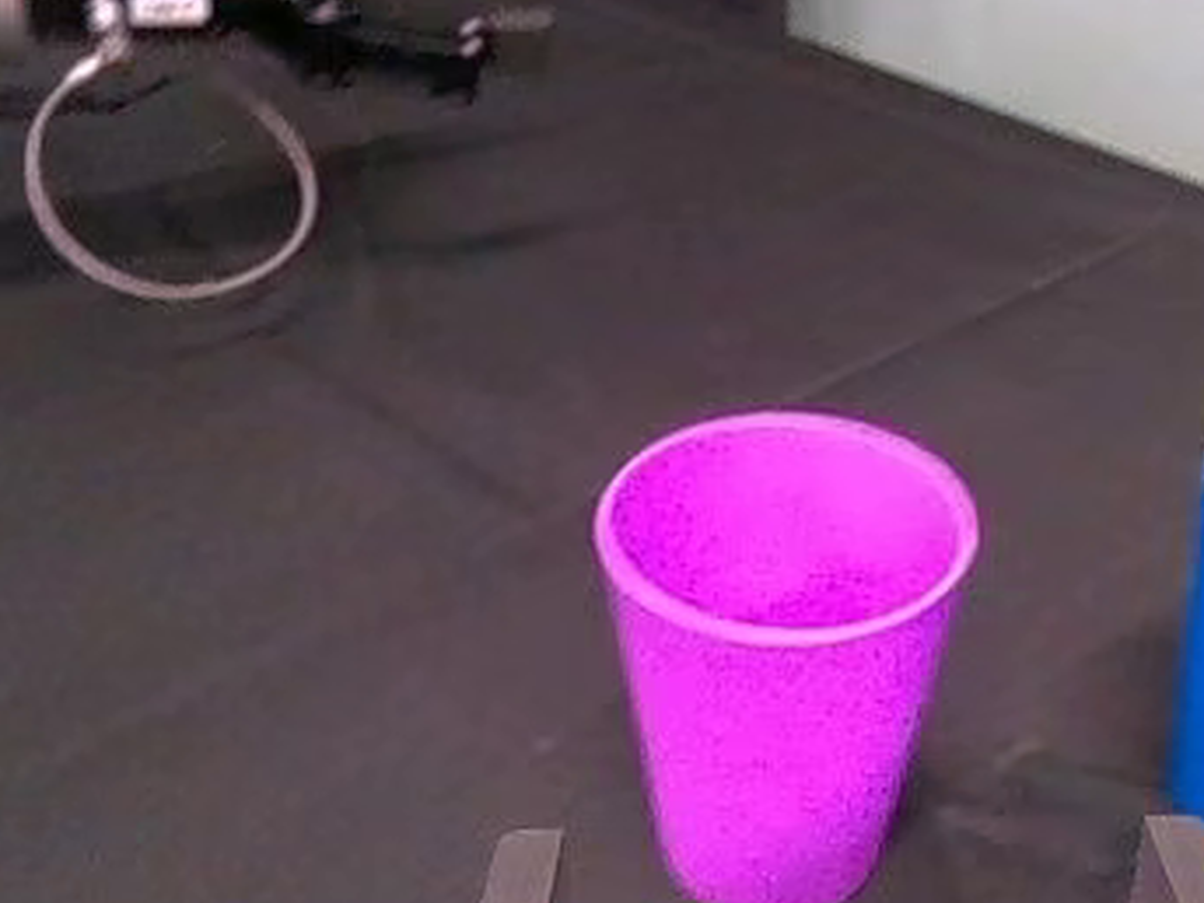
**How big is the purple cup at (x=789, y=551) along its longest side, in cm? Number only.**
9.4

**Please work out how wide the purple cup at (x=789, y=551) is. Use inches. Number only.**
2.2

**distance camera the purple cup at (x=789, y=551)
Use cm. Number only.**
27.4

